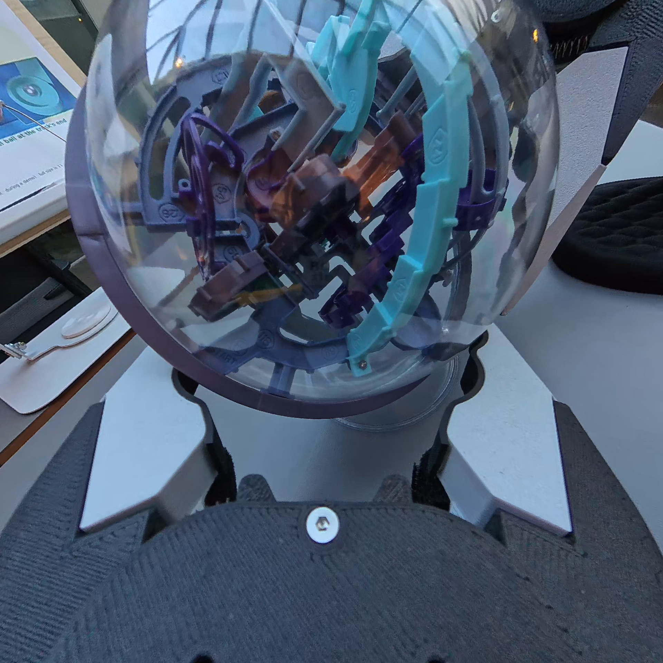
### the depth at the white card at (54,358)?
The scene depth at the white card at (54,358) is 32.7 centimetres.

### Any idea how far the maze ball at (312,201) is from the white card at (54,358)?
The distance from the maze ball at (312,201) to the white card at (54,358) is 41.6 centimetres.

### What distance separates pixel (633,345) from the camera?
Pixel (633,345) sits 16.3 centimetres from the camera.

### So how far away from us is the maze ball at (312,201) in this picture?
In this image, the depth of the maze ball at (312,201) is roughly 7.0 centimetres.

### Determine the distance from the grey table at (592,376) to pixel (64,3).
The vector from the grey table at (592,376) to pixel (64,3) has a length of 535.0 centimetres.

### How far is the grey table at (592,376) from where the picture was taken?
The grey table at (592,376) sits 15.8 centimetres from the camera.

